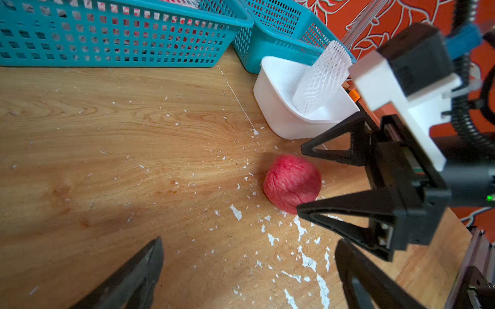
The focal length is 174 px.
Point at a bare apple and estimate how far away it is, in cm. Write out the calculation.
Location: (292, 183)
Edge pixels: (278, 208), (306, 160)
Apparent size = sqrt((306 - 278)**2 + (208 - 160)**2) = 56 px
True size ~ 7.0 cm
Distance = focal length * true size / apparent size = 174 * 7.0 / 56 = 21.8 cm
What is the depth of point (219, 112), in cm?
29.3
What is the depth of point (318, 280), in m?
0.21
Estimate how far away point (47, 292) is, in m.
0.12
